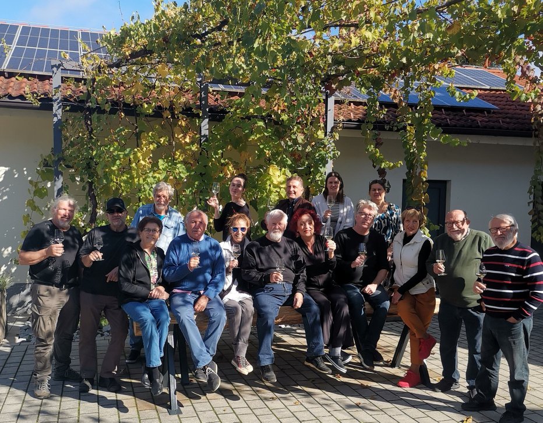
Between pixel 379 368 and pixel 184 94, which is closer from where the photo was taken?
pixel 379 368

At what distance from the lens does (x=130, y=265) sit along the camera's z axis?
514 centimetres

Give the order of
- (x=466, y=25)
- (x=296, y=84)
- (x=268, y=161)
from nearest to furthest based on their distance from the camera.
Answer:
1. (x=466, y=25)
2. (x=296, y=84)
3. (x=268, y=161)

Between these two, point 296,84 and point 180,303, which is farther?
point 296,84

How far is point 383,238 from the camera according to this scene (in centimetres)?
600

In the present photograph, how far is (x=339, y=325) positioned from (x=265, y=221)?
144 cm

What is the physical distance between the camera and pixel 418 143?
24.4 ft

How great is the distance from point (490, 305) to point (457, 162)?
6377mm

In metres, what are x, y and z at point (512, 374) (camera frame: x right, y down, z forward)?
(1.98, 1.34, 4.63)

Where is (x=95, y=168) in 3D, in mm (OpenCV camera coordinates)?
(-2298, -558, 7355)

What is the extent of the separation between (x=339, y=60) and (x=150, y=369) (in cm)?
415

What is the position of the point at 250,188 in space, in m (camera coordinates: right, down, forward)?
(-0.29, -0.32, 7.79)

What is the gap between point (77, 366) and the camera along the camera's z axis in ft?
19.2

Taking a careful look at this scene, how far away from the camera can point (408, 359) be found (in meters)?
6.34

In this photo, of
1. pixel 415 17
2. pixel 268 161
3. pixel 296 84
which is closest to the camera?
pixel 415 17

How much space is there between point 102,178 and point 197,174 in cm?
124

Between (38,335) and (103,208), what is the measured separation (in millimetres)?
2898

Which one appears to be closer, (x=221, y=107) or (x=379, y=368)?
(x=379, y=368)

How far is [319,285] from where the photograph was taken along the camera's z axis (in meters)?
5.85

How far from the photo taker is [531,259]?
4523 millimetres

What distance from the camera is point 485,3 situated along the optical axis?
5.27 m

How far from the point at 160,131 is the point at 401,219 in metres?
3.69

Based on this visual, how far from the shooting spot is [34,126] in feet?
27.6
